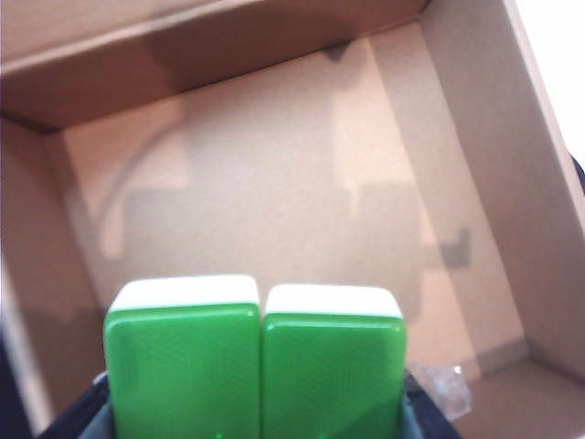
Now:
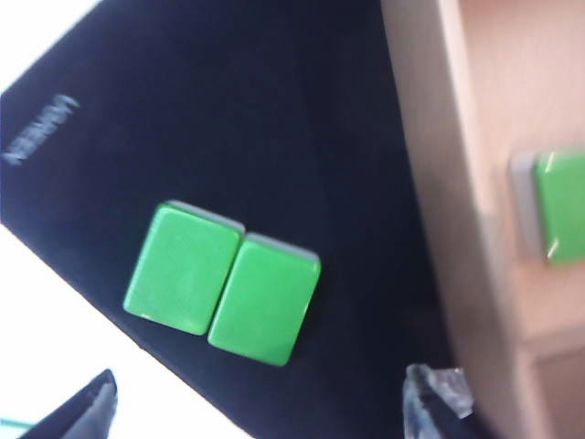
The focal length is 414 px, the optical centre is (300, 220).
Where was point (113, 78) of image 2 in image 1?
out of view
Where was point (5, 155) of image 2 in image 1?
out of view
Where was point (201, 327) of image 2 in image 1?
out of view
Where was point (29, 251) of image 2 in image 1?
out of view
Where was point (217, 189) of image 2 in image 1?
out of view
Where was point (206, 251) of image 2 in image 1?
out of view
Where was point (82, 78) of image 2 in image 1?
out of view
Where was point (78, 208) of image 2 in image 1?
out of view
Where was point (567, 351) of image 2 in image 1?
out of view
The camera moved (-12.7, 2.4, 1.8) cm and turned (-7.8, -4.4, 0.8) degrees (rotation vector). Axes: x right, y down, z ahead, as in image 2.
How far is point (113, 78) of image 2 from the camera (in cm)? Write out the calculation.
In image 1: out of view, so can't triangulate
Estimated depth: about 17.3 cm
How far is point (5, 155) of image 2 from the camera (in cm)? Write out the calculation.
In image 1: out of view, so can't triangulate
Estimated depth: about 17.4 cm
